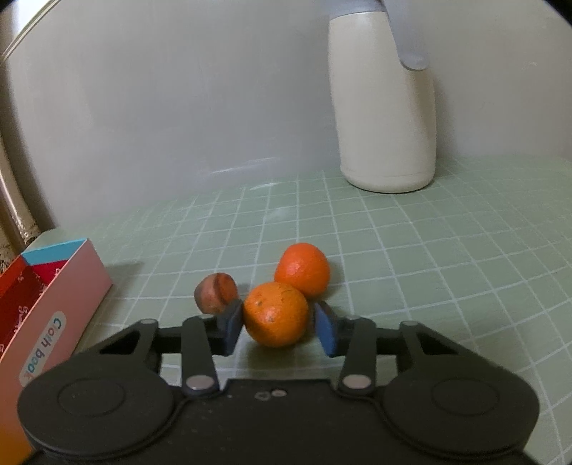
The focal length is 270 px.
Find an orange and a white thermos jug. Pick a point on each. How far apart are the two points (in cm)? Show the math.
Orange: at (277, 312), depth ≈ 13.7 cm
White thermos jug: at (380, 79), depth ≈ 21.6 cm
Difference across the image ≈ 22.4 cm
Depth difference = 21.6 - 13.7 = 7.9 cm
Distance = √(difference across the image² + depth difference²) = √(22.4² + 7.9²) = 23.8 cm
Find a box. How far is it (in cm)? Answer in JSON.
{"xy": [52, 289], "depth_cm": 15.7}
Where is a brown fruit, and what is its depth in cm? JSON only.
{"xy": [217, 289], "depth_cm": 17.1}
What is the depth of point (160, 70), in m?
0.335
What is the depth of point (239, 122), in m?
0.380
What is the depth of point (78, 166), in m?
0.439
